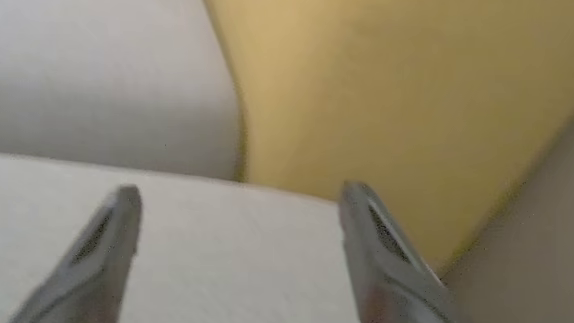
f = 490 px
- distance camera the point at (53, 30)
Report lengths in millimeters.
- ~510 mm.
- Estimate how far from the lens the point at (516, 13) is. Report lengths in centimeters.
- ~45.4 cm.
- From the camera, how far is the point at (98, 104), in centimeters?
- ~49.0 cm.
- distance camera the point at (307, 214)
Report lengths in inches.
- ~16.0 in.
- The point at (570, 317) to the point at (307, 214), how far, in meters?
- ~0.349 m.
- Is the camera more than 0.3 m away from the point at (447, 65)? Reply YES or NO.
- YES.
